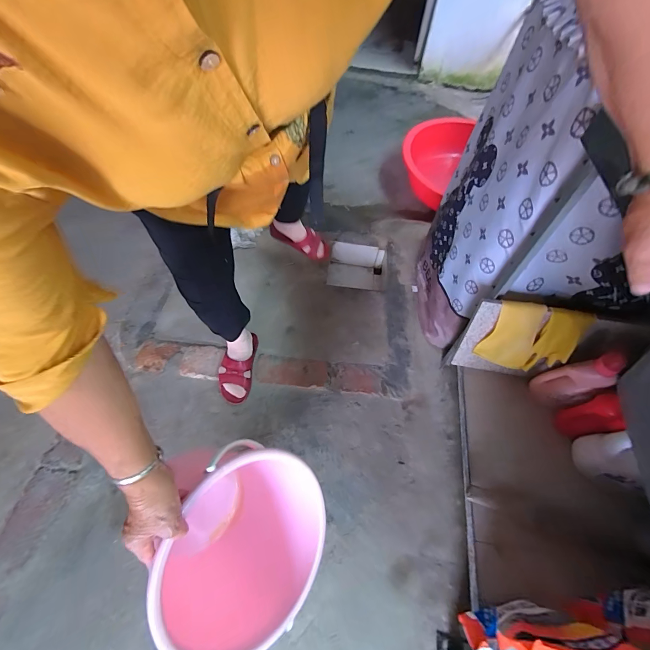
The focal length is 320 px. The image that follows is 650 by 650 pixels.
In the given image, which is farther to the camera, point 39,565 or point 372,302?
point 372,302

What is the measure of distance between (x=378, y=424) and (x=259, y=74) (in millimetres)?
942

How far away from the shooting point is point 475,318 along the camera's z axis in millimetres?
811

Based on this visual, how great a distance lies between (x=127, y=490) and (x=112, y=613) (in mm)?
614

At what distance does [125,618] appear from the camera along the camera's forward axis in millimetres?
720

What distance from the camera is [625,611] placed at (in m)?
0.572

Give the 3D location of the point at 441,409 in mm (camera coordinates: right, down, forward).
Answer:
(374, 270, 1030)

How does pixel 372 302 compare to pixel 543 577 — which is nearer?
pixel 543 577

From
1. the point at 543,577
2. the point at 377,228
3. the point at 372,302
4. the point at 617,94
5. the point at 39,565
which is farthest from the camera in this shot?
the point at 377,228

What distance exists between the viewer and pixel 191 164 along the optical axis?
255 mm

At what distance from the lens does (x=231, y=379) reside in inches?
40.60

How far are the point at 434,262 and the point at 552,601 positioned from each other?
92.0cm

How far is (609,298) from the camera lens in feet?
2.476

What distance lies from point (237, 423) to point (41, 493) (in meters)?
0.523

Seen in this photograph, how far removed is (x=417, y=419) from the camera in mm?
1015

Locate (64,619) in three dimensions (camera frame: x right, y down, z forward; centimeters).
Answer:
(-57.5, 65.0, 70.8)

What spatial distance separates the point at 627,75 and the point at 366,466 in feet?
3.011

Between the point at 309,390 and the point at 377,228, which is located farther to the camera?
the point at 377,228

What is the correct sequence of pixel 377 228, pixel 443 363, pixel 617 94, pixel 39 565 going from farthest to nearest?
pixel 377 228 > pixel 443 363 > pixel 39 565 > pixel 617 94

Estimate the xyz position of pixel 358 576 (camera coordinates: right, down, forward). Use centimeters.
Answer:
(8.3, 61.7, 78.6)

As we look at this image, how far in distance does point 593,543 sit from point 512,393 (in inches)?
14.02

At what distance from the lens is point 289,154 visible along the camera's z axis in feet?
1.350

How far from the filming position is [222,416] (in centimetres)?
101.5
